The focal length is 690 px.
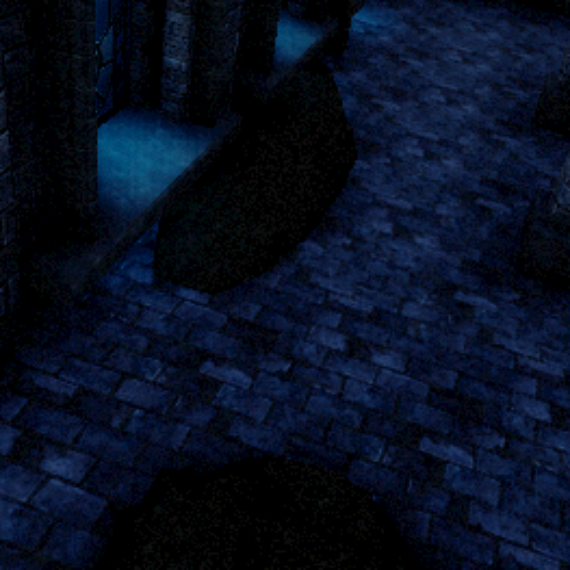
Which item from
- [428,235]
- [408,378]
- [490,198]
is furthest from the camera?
[490,198]

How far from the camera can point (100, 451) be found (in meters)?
4.34

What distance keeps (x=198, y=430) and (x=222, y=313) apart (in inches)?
38.5

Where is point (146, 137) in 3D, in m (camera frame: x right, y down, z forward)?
(-1.07, -1.20, 5.58)

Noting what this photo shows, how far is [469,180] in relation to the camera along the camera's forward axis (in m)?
6.97

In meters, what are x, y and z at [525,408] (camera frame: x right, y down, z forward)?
(1.69, 0.83, 4.86)

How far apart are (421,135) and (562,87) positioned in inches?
76.1

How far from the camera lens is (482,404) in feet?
15.9

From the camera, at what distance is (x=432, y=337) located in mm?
5266

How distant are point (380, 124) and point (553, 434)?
4101mm

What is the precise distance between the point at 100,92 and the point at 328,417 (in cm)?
294

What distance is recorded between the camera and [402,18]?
10331 millimetres

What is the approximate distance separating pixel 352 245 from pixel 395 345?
113 centimetres

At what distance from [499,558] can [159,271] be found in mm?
3003

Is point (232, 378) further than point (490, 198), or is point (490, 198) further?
point (490, 198)

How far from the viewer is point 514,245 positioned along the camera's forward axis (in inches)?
245

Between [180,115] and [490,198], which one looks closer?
[180,115]

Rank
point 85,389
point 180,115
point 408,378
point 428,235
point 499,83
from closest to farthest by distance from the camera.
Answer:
point 85,389 < point 408,378 < point 180,115 < point 428,235 < point 499,83

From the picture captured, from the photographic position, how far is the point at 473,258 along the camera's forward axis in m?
6.01

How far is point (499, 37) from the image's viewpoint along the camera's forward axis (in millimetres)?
10319

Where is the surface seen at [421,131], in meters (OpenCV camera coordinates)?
(1.58, -1.77, 7.63)

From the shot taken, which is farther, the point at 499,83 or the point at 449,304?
the point at 499,83

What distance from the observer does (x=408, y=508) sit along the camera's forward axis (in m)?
4.25
